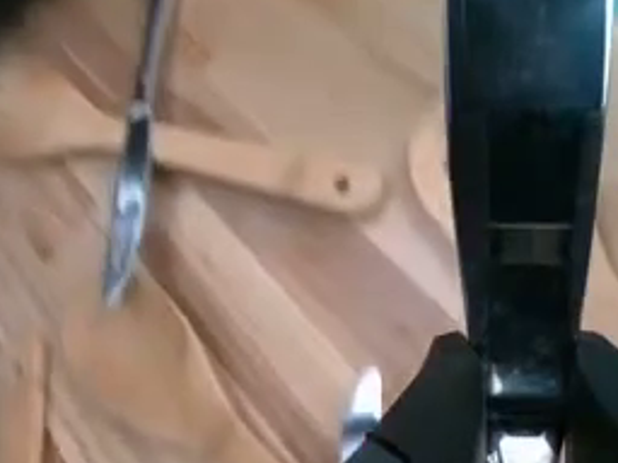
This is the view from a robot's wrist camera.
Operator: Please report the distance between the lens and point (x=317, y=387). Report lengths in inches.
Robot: 13.2 inches
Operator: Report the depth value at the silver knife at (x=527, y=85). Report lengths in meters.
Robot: 0.086 meters
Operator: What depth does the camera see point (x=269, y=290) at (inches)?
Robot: 14.3 inches
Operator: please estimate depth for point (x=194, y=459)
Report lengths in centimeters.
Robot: 35.4 centimeters
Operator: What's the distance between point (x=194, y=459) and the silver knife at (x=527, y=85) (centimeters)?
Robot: 30.1 centimeters
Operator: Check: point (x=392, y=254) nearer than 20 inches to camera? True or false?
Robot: true
